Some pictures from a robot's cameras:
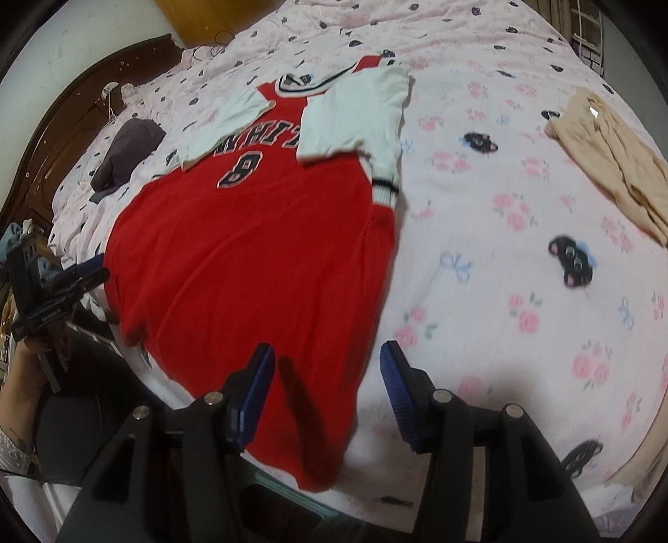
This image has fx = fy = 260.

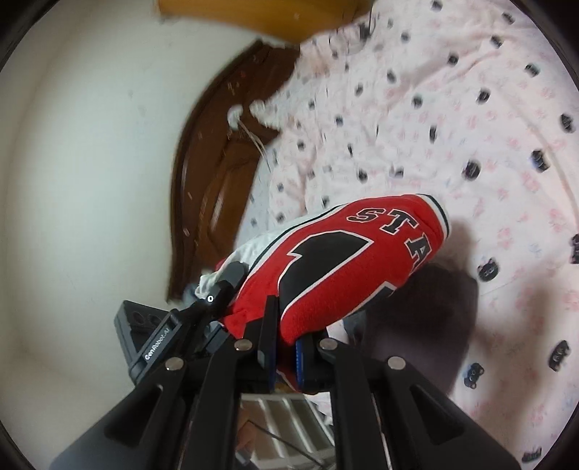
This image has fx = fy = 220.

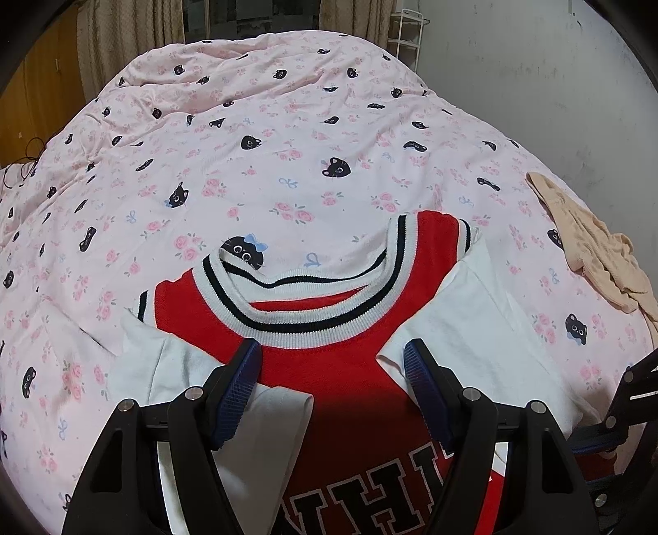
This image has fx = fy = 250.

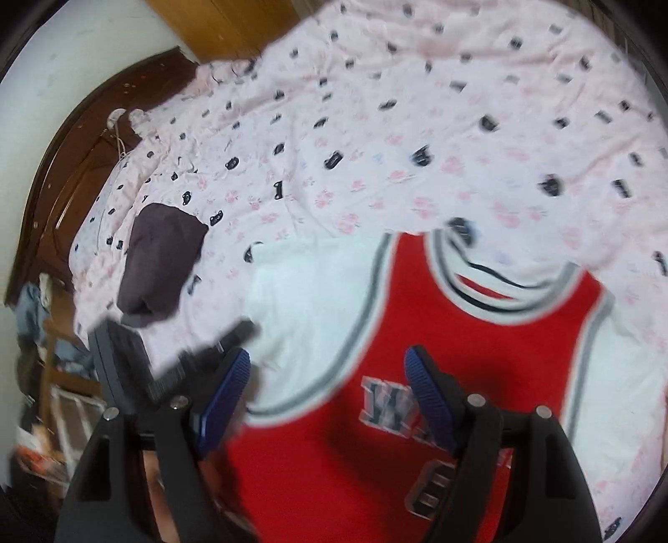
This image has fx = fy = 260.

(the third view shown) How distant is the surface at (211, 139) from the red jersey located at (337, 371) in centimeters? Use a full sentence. Going straight from the red jersey located at (337, 371) to the surface at (211, 139) covers 34.0 cm.
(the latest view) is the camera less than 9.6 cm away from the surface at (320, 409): no
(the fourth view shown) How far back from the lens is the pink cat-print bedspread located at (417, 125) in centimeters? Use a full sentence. In camera coordinates, the pink cat-print bedspread located at (417, 125) has a depth of 29.4 cm.
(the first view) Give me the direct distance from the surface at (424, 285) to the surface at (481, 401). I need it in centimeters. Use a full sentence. The segment joining the surface at (424, 285) and the surface at (481, 401) has a length of 6.8 cm.
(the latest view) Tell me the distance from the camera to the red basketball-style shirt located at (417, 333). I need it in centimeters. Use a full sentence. The distance between the lens and the red basketball-style shirt located at (417, 333) is 19.4 cm.
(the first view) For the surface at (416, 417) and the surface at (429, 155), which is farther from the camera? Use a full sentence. Checking the surface at (416, 417) against the surface at (429, 155), the farther from the camera turns out to be the surface at (429, 155).
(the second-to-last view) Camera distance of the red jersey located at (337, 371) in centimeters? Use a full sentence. The distance from the camera to the red jersey located at (337, 371) is 11.4 cm.
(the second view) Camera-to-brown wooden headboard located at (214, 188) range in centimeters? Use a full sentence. The brown wooden headboard located at (214, 188) lies at roughly 111.0 cm from the camera.
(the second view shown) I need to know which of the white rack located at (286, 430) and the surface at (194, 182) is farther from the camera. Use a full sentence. Comparing how far the white rack located at (286, 430) and the surface at (194, 182) are from the camera, the farther is the surface at (194, 182).
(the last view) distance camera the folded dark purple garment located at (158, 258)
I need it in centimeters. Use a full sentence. Along the camera's viewing axis, the folded dark purple garment located at (158, 258) is 32.8 cm out.
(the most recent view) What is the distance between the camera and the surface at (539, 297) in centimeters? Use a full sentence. The z-distance from the camera to the surface at (539, 297) is 15.7 cm.
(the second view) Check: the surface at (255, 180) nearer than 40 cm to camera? no
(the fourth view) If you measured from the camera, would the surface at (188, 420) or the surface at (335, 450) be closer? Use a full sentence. Depth-wise, of the surface at (188, 420) and the surface at (335, 450), the nearer is the surface at (188, 420).
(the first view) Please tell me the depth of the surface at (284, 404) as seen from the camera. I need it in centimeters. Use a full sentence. The surface at (284, 404) appears at a camera distance of 13.5 cm.
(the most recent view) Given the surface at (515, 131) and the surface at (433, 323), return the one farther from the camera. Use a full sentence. Of the pair the surface at (515, 131) and the surface at (433, 323), the one farther out is the surface at (515, 131).
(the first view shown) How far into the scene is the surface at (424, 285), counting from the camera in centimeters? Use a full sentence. As far as I can tell, the surface at (424, 285) is 12.7 cm from the camera.
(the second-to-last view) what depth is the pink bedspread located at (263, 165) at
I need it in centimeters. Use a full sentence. The camera is separated from the pink bedspread located at (263, 165) by 23.7 cm.
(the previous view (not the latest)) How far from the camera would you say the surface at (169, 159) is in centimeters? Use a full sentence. The image puts the surface at (169, 159) at a depth of 26.8 cm.
